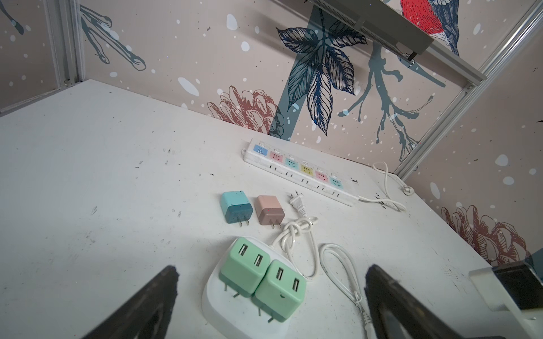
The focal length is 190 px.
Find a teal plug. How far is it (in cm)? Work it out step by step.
Position in the image: (242, 273)
Opposite edges: (231, 287), (257, 246)
Size in the image = √((257 − 231)² + (287 − 246)²) = 49 px
Actual size ≈ 4.8 cm
Depth = focal length × actual size ÷ size in the image = 190 × 4.8 ÷ 49 = 18.6 cm
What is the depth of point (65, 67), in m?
0.469
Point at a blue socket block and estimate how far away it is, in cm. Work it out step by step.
Position in the image: (236, 206)
Opposite edges: (232, 191), (240, 221)
Size in the image = √((240 − 232)² + (221 − 191)²) = 31 px
Actual size ≈ 4.8 cm
Depth = focal length × actual size ÷ size in the image = 190 × 4.8 ÷ 31 = 29.4 cm
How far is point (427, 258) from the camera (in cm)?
44.3
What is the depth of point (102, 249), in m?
0.213
